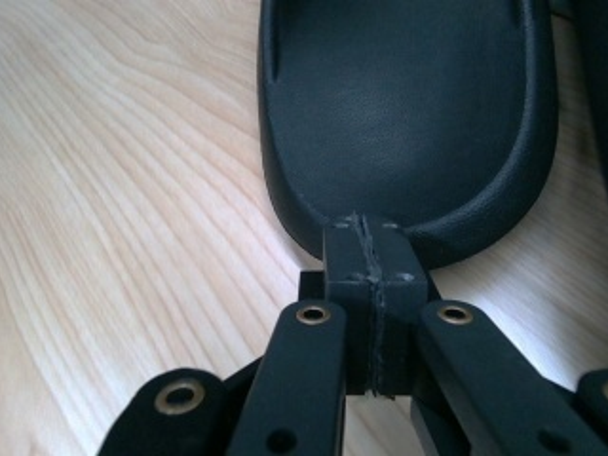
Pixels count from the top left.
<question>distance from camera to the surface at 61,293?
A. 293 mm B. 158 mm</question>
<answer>B. 158 mm</answer>
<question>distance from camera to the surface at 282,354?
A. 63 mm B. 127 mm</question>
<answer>A. 63 mm</answer>
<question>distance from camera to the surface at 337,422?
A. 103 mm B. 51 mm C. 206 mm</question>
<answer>B. 51 mm</answer>
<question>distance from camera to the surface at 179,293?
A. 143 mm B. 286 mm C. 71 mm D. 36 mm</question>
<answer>A. 143 mm</answer>
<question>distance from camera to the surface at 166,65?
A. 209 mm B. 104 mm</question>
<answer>A. 209 mm</answer>
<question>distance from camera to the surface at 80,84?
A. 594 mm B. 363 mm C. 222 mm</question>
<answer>C. 222 mm</answer>
